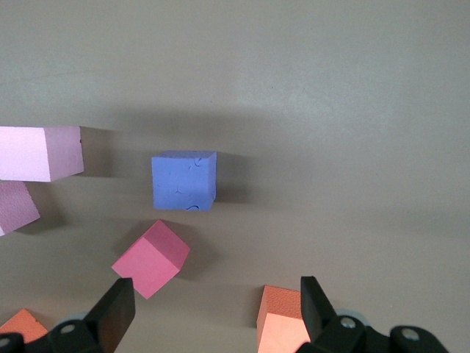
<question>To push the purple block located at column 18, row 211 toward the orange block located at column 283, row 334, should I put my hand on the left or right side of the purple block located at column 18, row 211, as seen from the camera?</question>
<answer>Left</answer>
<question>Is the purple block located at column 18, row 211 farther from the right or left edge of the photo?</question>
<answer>Right</answer>
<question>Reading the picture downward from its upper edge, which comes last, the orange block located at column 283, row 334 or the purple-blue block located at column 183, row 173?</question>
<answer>The orange block</answer>
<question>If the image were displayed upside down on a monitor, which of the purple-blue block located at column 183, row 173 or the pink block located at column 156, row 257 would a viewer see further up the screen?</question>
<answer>The pink block</answer>
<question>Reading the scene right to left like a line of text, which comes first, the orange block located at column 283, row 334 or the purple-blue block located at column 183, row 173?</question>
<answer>The orange block</answer>
